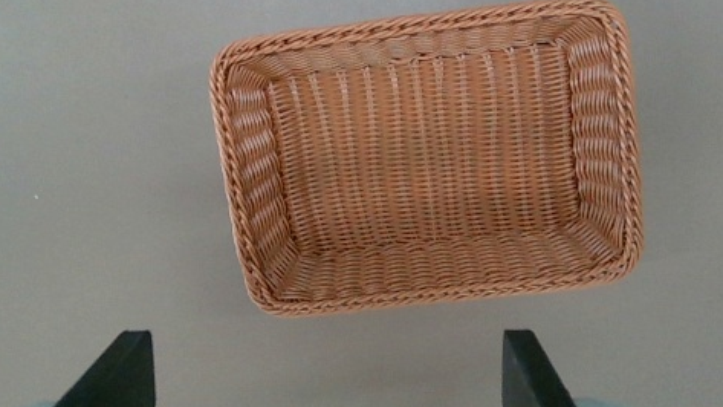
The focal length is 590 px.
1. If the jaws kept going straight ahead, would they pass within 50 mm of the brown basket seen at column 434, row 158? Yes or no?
no
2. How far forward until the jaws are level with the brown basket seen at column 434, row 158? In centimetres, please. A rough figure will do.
39 cm in the pointing direction.
